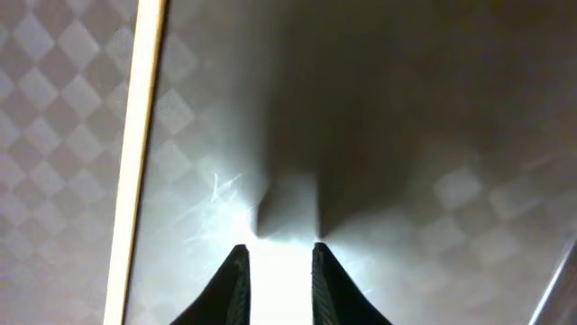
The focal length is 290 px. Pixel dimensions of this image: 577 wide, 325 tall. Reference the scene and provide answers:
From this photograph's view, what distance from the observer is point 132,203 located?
0.12 metres

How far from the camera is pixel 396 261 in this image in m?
0.11

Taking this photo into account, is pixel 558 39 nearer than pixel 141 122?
Yes

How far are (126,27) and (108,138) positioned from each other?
4.1 centimetres

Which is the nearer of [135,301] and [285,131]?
[285,131]

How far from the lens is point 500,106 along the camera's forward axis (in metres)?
0.09

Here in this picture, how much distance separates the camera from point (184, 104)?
102mm

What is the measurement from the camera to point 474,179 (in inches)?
3.70

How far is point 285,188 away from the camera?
10.5cm

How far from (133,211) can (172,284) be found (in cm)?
3.6

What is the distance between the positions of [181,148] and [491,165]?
10.4cm

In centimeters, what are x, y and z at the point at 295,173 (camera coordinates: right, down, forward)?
(0.3, 0.4, 10.3)

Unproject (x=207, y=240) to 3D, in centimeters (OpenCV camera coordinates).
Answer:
(-3.1, 3.1, 11.5)

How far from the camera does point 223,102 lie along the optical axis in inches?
3.92

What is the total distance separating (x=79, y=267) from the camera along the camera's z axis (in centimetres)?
13.0

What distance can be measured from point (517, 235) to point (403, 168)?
4.5 cm
